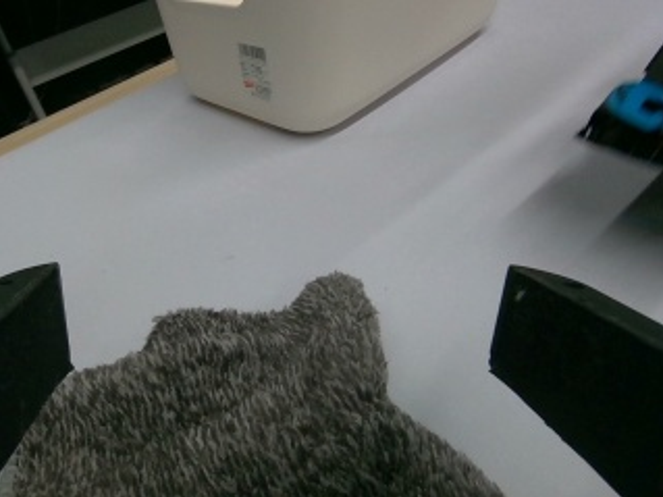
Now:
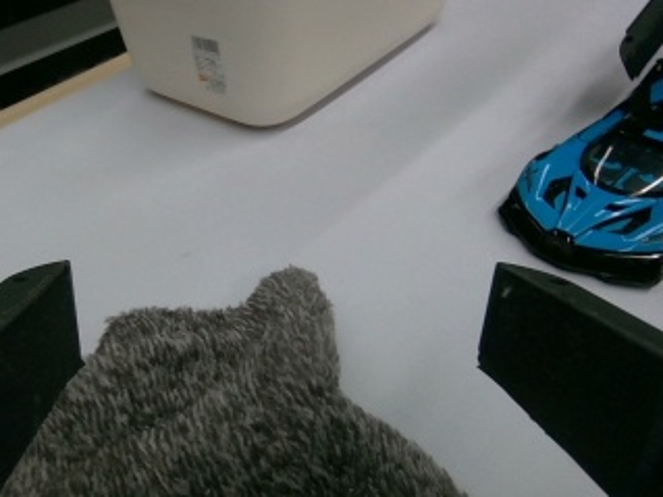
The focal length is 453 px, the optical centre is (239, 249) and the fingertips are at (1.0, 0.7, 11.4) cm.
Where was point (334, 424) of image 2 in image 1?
[383, 430]
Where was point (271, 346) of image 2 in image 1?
[318, 350]
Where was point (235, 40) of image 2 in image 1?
[283, 47]
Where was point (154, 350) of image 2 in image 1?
[201, 350]
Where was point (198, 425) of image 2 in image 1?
[245, 425]
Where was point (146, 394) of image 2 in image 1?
[193, 392]
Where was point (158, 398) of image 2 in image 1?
[204, 397]
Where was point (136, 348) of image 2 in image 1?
[183, 347]
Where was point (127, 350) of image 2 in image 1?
[175, 348]
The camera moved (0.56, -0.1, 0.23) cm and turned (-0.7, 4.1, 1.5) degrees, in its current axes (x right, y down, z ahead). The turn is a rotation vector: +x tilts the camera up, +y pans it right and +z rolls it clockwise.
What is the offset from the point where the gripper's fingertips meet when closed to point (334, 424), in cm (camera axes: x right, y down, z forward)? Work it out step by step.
In image 1: (383, 430)
Lens distortion: small
Without the rotation = (383, 430) rotated by (0.7, -4.1, -1.5) degrees = (352, 417)
Parallax in x = 352 - 334 = 18 px
Pixels from centre = 352 - 239 = 113 px
Depth = (focal length · move right - pixels from centre · move ahead) / parallax = (453 · 0.56 - 113 · 0.23) / 18 = (253.68 - 25.99) / 18 = 227.69 / 18 = 12.6 cm
Right of the camera = (x - centre x) · depth / focal length = (334 - 239) · 12.6 / 453 = 2.6 cm
Down from the camera = (y - centre y) · depth / focal length = (424 - 249) · 12.6 / 453 = 4.9 cm
From the fingertips = (right, down, depth) - fingertips = (2.6, 4.9, 12.6) - (1.0, 0.7, 11.4) = (1.6, 4.2, 1.2) cm
Between the fingers? no
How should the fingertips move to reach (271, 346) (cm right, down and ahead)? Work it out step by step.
In image 1: (318, 350)
Lens distortion: small
Without the rotation = (318, 350) rotated by (0.7, -4.1, -1.5) degrees = (287, 342)
Parallax in x = 287 - 271 = 16 px
Pixels from centre = 287 - 239 = 48 px
Depth = (focal length · move right - pixels from centre · move ahead) / parallax = (453 · 0.56 - 48 · 0.23) / 16 = (253.68 - 11.04) / 16 = 242.64 / 16 = 15.2 cm
Right of the camera = (x - centre x) · depth / focal length = (271 - 239) · 15.2 / 453 = 1.1 cm
Down from the camera = (y - centre y) · depth / focal length = (346 - 249) · 15.2 / 453 = 3.3 cm
From the fingertips = (right, down, depth) - fingertips = (1.1, 3.3, 15.2) - (1.0, 0.7, 11.4) = (0.1, 2.6, 3.8) cm
Between the fingers? no
